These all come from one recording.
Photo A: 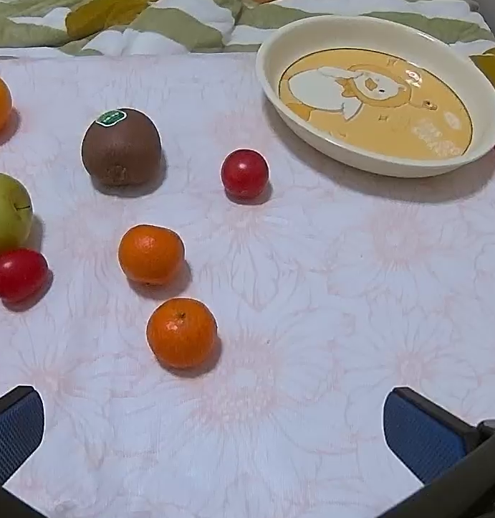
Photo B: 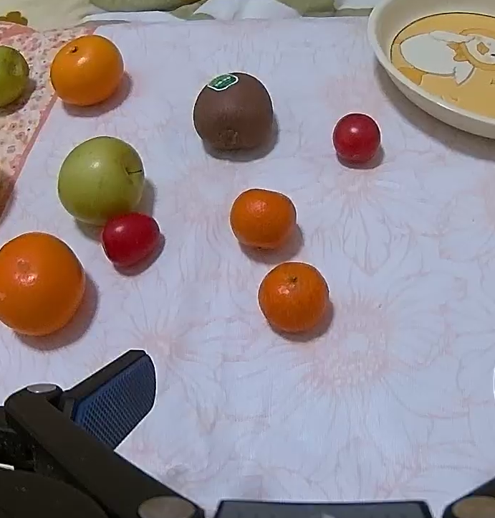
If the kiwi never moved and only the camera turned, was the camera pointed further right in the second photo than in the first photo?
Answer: No.
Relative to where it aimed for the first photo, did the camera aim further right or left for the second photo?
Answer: Left.
